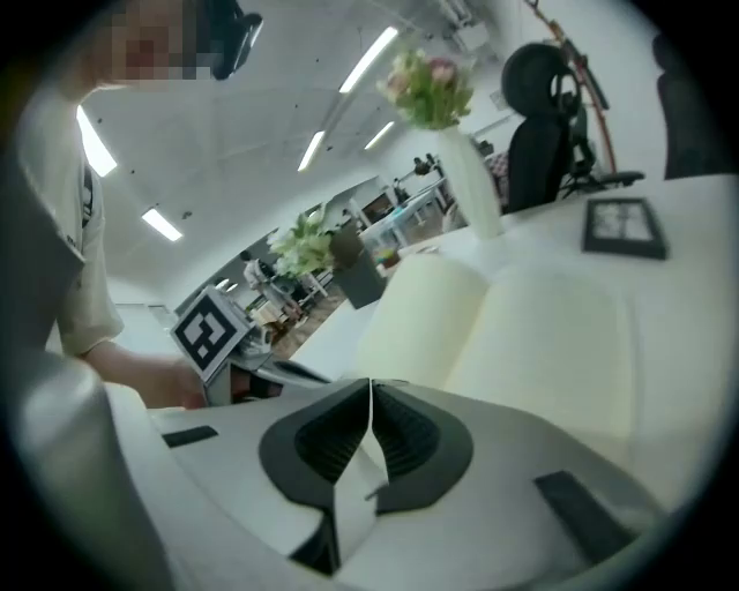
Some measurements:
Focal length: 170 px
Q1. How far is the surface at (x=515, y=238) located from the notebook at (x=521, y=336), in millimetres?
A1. ~200 mm.

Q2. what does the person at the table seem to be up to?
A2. They seem to be using hand-held grippers to do something at a white table.

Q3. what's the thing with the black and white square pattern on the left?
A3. It's a fiducial marker tag, mounted on another device.

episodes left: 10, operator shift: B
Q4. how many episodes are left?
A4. There are 10 episodes left.

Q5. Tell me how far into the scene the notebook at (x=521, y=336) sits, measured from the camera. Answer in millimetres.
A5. ~127 mm.

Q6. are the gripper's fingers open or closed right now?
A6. The fingers look closed, with their tips together.

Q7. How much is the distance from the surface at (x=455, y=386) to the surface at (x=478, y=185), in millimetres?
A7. ~295 mm.

